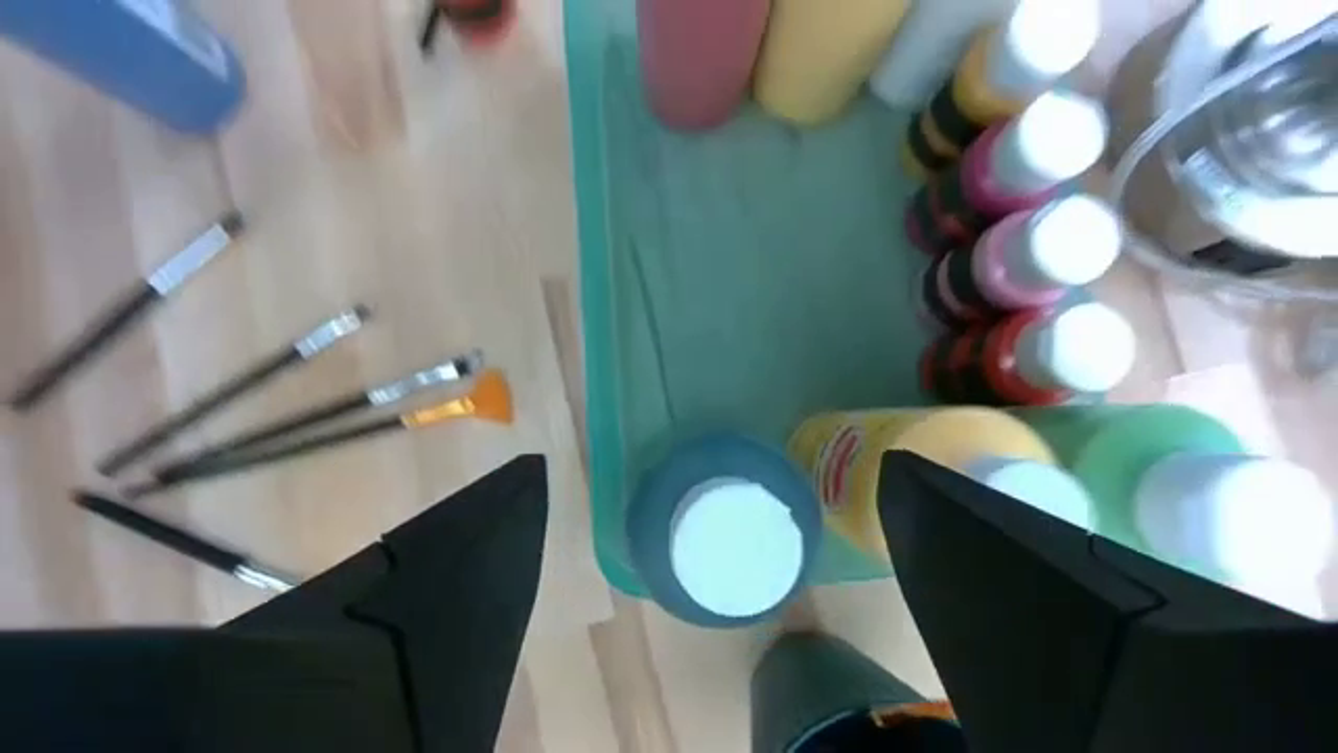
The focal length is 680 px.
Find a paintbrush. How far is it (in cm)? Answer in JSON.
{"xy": [193, 258], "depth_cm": 30.8}
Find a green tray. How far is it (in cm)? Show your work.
Position in the image: (749, 262)
Endpoints: (582, 299), (910, 282)
Apparent span = sqrt((910 - 582)^2 + (299 - 282)^2) = 328 px
Actual span ≈ 15.0 cm
Depth = focal length * actual span / apparent span = 680 * 15.0 / 328 = 31.1 cm
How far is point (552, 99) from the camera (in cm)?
31.5
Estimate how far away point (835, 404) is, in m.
0.306
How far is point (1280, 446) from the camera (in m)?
0.304
